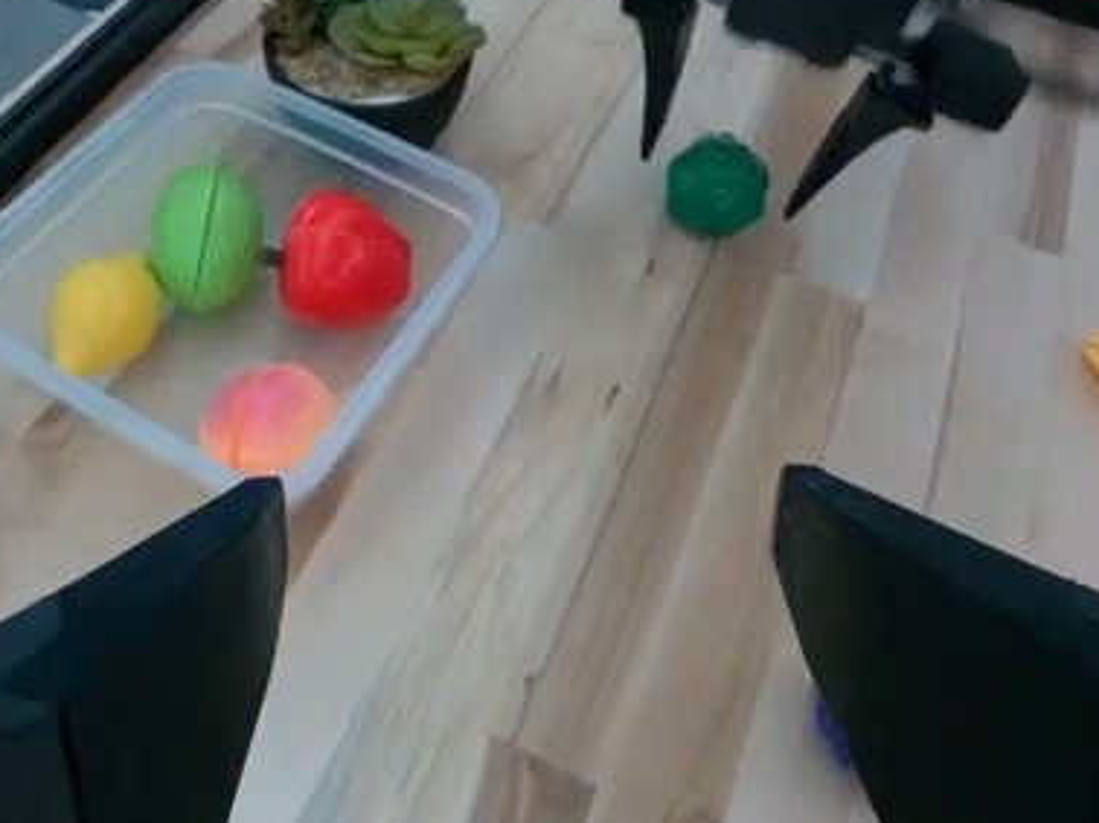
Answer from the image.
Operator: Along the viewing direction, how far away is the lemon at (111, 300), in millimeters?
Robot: about 385 millimeters
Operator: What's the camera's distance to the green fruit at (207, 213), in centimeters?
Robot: about 40.2 centimeters
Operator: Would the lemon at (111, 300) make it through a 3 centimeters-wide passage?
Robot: nope
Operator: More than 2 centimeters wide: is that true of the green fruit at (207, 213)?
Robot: yep
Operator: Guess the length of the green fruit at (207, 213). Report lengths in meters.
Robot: about 0.068 meters
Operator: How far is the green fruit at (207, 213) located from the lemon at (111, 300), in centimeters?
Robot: about 5.5 centimeters
